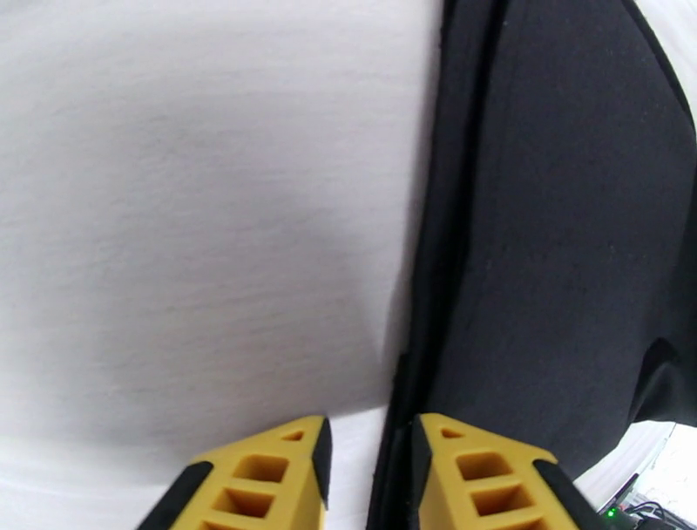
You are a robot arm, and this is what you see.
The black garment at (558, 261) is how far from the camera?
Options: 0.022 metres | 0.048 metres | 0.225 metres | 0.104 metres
0.104 metres
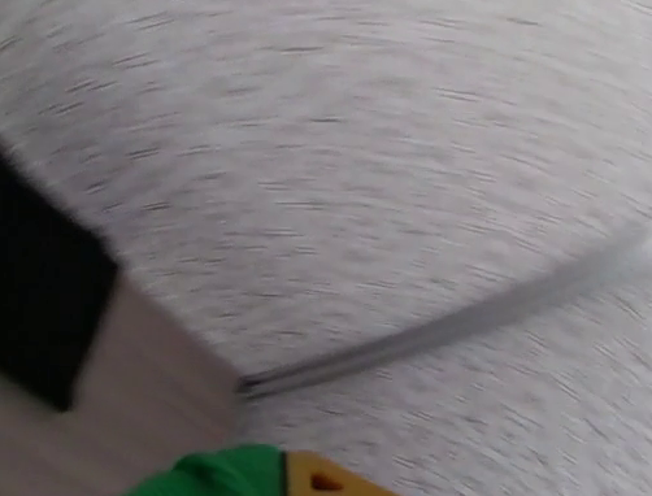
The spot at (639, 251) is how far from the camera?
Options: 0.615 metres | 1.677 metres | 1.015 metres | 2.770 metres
0.615 metres
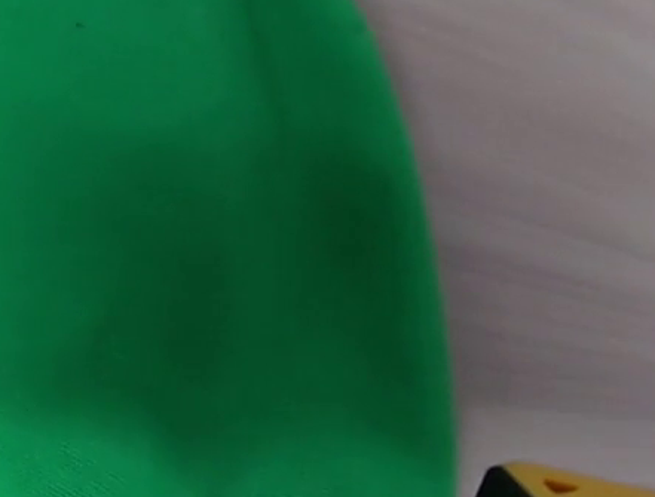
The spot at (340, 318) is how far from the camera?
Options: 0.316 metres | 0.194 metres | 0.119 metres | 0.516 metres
0.194 metres
